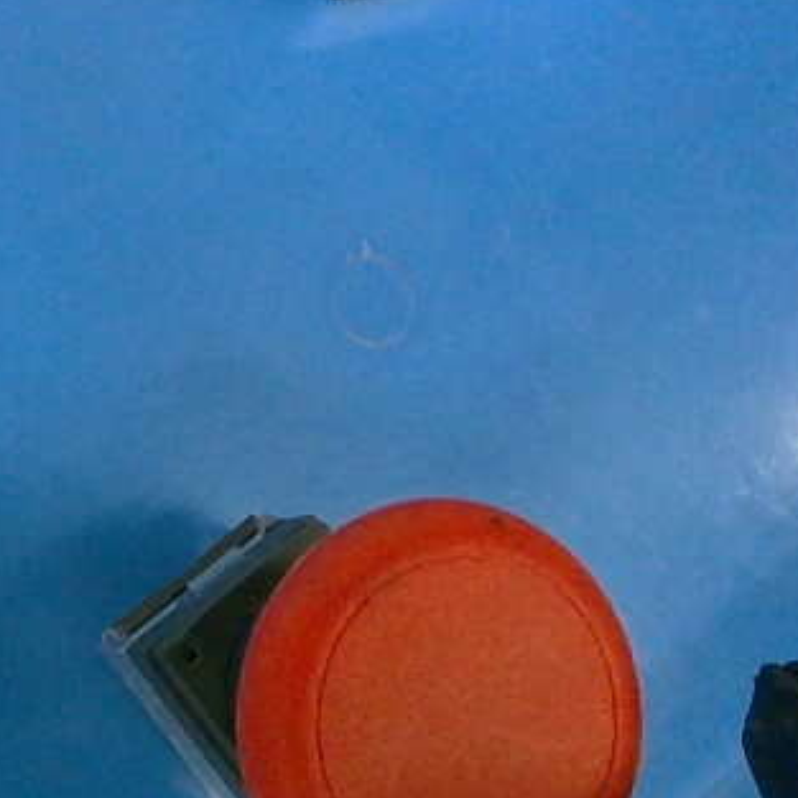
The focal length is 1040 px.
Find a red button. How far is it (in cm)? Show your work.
Location: (442, 720)
Edges: (238, 721), (641, 721)
Apparent span = 641 − 238 = 403 px
Actual span ≈ 3.6 cm
Depth = focal length × actual span ÷ apparent span = 1040 × 3.6 ÷ 403 = 9.3 cm
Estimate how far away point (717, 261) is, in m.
0.20
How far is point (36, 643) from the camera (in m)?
0.15
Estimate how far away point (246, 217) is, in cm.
17.2
